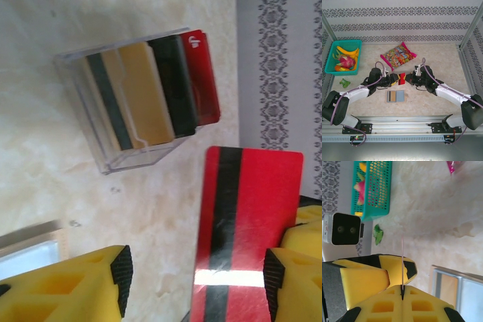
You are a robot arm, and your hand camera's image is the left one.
The distance separating the red credit card near <251, 222> from the fingertips is 2.8 centimetres.
